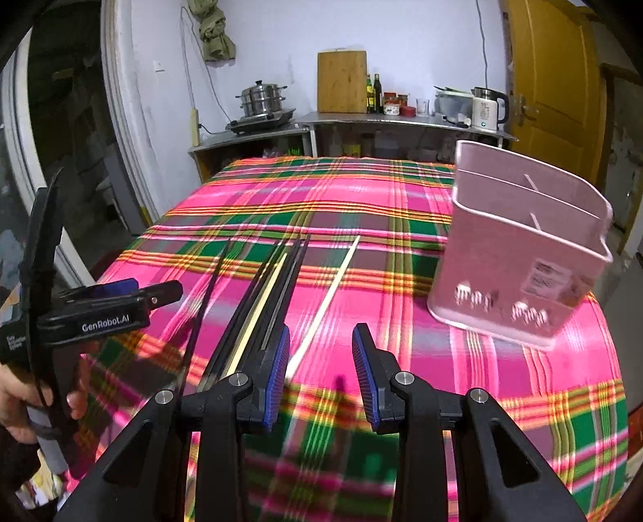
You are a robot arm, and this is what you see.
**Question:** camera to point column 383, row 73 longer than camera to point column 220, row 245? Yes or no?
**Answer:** yes

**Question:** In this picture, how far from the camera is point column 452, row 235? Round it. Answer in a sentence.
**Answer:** Its depth is about 16 centimetres.

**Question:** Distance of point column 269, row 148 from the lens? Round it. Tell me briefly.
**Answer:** Somewhere near 131 centimetres.

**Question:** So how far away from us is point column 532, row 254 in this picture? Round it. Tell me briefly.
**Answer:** Close to 13 centimetres.

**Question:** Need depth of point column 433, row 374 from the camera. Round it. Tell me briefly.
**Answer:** Close to 16 centimetres.

